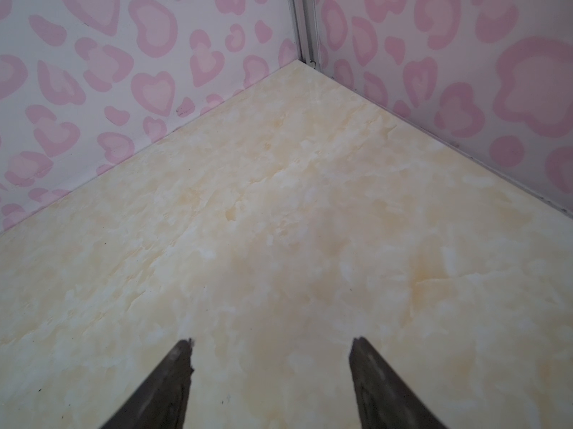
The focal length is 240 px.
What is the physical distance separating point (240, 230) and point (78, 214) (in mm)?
296

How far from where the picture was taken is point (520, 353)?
0.170 meters

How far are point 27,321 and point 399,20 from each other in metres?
0.585

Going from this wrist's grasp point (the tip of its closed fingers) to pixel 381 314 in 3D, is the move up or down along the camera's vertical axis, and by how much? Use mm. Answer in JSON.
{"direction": "down", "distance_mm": 24}

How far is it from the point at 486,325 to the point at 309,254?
0.139m

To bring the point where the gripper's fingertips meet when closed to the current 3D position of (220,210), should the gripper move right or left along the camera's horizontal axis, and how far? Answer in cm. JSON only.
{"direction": "left", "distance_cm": 7.7}

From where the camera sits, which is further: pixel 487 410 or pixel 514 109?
pixel 514 109

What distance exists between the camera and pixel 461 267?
0.677 ft

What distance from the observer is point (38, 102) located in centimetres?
34.5

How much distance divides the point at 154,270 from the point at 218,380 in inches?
5.62

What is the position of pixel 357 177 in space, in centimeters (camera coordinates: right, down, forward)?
(8.0, -3.9, 27.9)

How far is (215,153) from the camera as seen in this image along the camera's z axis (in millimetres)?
366

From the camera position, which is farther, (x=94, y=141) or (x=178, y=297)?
(x=94, y=141)

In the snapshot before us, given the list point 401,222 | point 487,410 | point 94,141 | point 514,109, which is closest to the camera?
point 487,410

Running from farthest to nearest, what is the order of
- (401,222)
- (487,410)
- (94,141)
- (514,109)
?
1. (94,141)
2. (514,109)
3. (401,222)
4. (487,410)

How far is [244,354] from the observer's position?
204mm

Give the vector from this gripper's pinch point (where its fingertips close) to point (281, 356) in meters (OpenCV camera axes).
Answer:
(0.003, 0.059, 0.103)

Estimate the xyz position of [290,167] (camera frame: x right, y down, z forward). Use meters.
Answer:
(0.005, -0.057, 0.313)

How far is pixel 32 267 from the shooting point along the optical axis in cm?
32.2

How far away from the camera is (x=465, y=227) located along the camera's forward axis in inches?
8.80

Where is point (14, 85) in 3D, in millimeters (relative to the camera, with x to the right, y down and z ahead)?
(-396, -177, 322)

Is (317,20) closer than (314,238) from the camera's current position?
No

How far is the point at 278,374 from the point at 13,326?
1.120 ft

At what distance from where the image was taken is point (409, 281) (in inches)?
8.20

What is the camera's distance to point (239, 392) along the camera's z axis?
0.189 m

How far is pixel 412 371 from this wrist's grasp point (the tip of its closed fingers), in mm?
136

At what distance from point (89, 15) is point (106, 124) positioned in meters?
0.149
